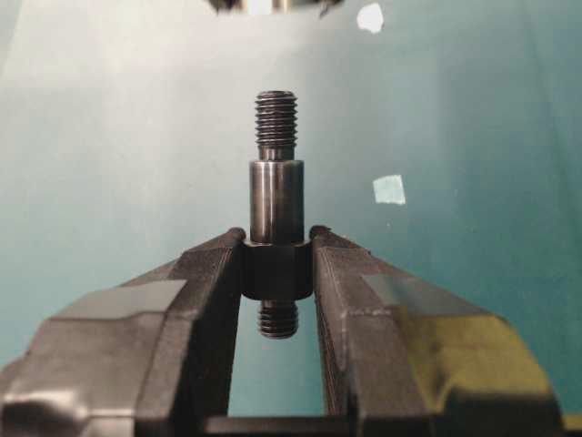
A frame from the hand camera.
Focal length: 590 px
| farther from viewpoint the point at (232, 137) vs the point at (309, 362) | the point at (232, 137) |
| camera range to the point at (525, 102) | 23.2 centimetres |
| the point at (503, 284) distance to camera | 21.6 centimetres |
